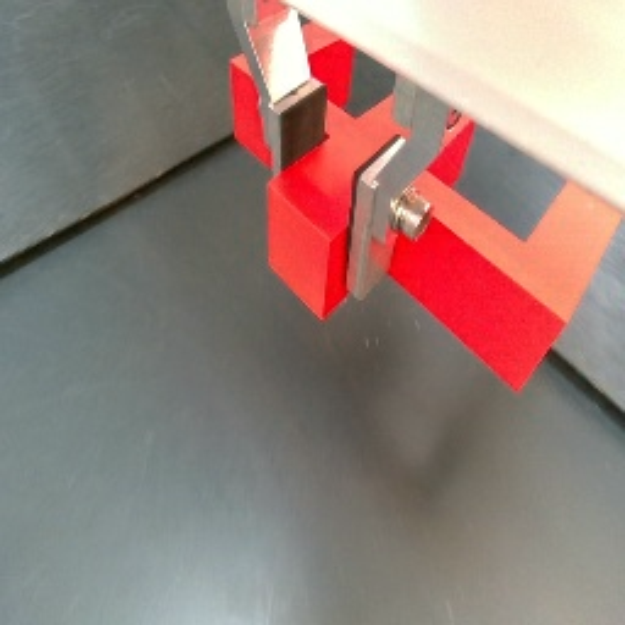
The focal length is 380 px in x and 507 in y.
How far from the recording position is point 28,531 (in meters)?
0.165

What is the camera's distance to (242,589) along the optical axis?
0.510 ft

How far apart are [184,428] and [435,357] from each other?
0.446ft

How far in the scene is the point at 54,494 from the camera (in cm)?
17.2

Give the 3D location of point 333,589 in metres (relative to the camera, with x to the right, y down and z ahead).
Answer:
(0.012, 0.085, 0.156)

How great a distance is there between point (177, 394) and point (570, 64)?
0.186 metres

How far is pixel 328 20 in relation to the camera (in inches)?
3.24

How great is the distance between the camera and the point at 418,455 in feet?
0.604

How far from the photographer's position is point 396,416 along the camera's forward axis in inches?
7.62

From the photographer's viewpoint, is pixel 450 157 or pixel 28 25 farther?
pixel 28 25

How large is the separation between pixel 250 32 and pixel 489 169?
0.162m

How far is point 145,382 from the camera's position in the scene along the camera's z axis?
0.201m

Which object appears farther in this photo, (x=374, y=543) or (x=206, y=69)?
(x=206, y=69)

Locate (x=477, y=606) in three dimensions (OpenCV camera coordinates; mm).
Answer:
(70, 89, 154)

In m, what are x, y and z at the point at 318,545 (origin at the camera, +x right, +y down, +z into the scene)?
(0.006, 0.074, 0.164)

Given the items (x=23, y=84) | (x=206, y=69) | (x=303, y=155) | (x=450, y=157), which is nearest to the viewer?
(x=303, y=155)

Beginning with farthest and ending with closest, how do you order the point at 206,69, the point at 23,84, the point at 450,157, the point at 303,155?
1. the point at 206,69
2. the point at 23,84
3. the point at 450,157
4. the point at 303,155

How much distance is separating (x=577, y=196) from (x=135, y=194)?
0.860 feet

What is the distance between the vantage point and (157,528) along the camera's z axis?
166mm

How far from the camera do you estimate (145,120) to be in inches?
10.41

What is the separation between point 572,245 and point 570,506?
9.5cm

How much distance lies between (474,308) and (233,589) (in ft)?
0.416
